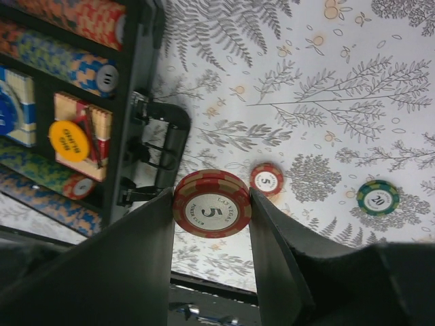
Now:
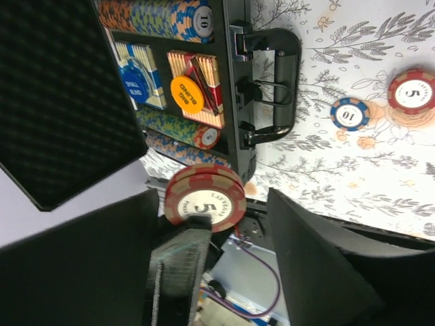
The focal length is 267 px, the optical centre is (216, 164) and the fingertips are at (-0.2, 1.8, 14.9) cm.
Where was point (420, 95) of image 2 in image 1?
[270, 183]
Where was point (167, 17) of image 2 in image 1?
[68, 61]
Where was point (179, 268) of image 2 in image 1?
out of view
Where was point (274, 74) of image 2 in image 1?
[165, 141]
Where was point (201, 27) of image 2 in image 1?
[103, 82]
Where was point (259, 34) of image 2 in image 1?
[159, 106]
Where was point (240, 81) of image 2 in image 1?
[132, 141]
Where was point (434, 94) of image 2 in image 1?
[278, 184]
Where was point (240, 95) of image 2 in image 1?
[129, 154]
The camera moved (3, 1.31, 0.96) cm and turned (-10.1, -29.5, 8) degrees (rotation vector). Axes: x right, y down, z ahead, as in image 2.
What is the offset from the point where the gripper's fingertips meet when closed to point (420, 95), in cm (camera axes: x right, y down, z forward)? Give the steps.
Same point in image 1: (270, 183)
Lens distortion: small, but there's too little parallax to triangulate reliably
Depth ≈ 22.9 cm
Right of the camera ≈ 17.7 cm
Down from the camera ≈ -6.0 cm
Offset = (right, down, depth) - fingertips = (17.7, -6.0, 22.9) - (-0.2, 1.8, 14.9) = (17.9, -7.8, 8.0) cm
Between the fingers? no
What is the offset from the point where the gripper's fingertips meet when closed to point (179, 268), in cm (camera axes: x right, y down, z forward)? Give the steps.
Same point in image 1: out of view, so can't triangulate
Depth ≈ 15.0 cm
Right of the camera = (x - centre x) · depth / focal length = (179 - 216) · 15.0 / 267 = -2.1 cm
Down from the camera = (y - centre y) · depth / focal length = (268 - 164) · 15.0 / 267 = 5.8 cm
Offset = (right, down, depth) - fingertips = (-2.1, 5.8, 15.0) - (-0.2, 1.8, 14.9) = (-1.9, 4.0, 0.1) cm
Between the fingers? no
